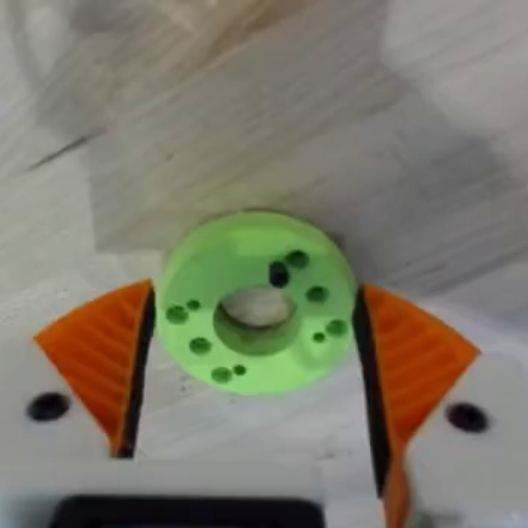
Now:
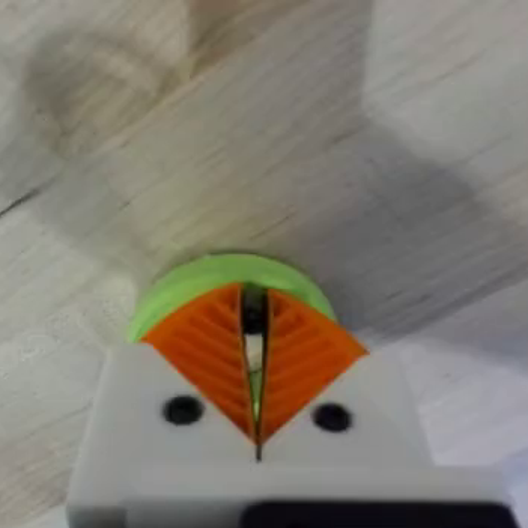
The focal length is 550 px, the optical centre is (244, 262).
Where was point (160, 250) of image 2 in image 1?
[197, 203]
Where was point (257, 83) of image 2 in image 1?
[305, 50]
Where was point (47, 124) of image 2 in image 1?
[104, 74]
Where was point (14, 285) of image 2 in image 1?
[57, 225]
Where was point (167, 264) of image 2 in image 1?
[203, 216]
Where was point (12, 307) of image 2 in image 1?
[53, 247]
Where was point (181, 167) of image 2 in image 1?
[225, 125]
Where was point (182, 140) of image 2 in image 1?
[229, 99]
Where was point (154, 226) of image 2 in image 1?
[194, 179]
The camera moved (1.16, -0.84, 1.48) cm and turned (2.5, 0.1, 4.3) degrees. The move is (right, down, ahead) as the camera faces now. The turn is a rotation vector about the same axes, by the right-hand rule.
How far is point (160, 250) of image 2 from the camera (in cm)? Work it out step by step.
In image 1: (197, 203)
Lens distortion: small
Corrected for the turn = (197, 203) rotated by (-2.5, -0.1, -4.3) degrees = (193, 231)
Disparity in x = 193 - 160 = 33 px
Pixels from centre = 193 - 244 = -51 px
Depth = (focal length * move right - pixels from centre * move ahead) / disparity = (550 * 1.16 - (-51) * 1.48) / 33 = (638 - (-75.48)) / 33 = 713.48 / 33 = 21.6 cm
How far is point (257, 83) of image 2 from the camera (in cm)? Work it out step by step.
In image 1: (305, 50)
Lens distortion: small
Corrected for the turn = (305, 50) rotated by (-2.5, -0.1, -4.3) degrees = (288, 73)
Disparity in x = 288 - 257 = 31 px
Pixels from centre = 288 - 244 = 44 px
Depth = (focal length * move right - pixels from centre * move ahead) / disparity = (550 * 1.16 - 44 * 1.48) / 31 = (638 - 65.12) / 31 = 572.88 / 31 = 18.5 cm
